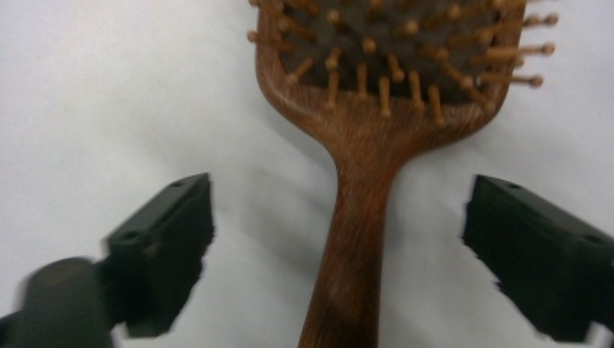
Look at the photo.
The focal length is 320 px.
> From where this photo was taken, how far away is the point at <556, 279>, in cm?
Roughly 6.2 cm from the viewpoint.
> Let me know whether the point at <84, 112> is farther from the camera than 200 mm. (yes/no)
no
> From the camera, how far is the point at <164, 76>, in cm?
Close to 11.3 cm.
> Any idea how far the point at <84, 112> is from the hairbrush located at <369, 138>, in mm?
I get 103 mm.
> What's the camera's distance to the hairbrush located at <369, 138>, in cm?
Roughly 9.8 cm from the viewpoint.
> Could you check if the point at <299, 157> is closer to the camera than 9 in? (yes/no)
yes
